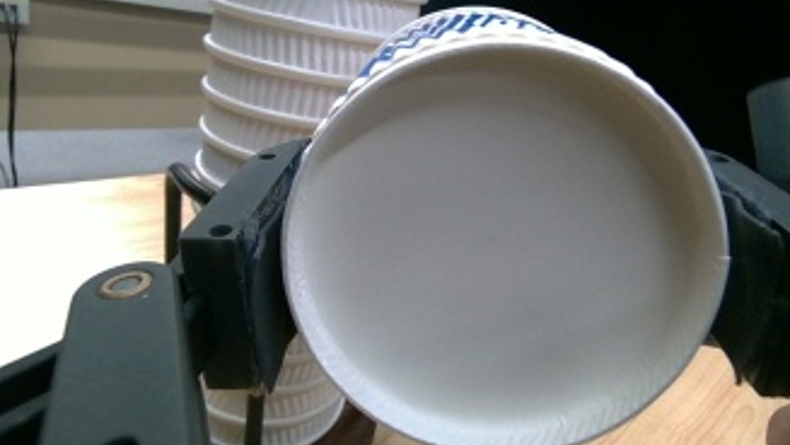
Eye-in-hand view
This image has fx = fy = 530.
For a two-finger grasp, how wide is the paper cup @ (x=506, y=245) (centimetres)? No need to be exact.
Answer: Roughly 7 centimetres
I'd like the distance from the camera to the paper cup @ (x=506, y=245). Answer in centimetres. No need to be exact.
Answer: Roughly 8 centimetres
